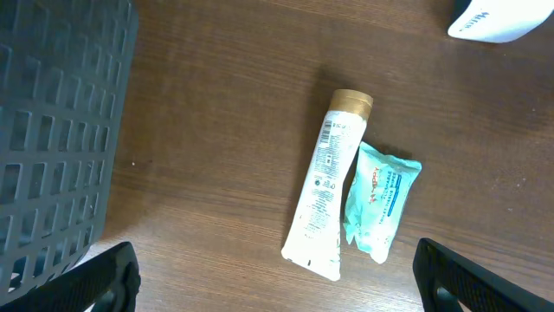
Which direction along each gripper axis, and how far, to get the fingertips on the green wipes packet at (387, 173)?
In the end effector's own frame, reaching the green wipes packet at (387, 173) takes a move of 0.125 m right, 0.086 m down and 0.208 m forward.

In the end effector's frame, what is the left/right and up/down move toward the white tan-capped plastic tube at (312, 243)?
Move the gripper 0.041 m right and 0.161 m down.

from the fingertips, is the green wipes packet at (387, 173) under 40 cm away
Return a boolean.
true

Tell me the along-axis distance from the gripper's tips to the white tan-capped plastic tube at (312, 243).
Around 0.176 m to go.

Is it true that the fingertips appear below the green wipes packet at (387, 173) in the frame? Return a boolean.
True.

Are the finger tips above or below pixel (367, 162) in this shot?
In the shot, the finger tips are below pixel (367, 162).

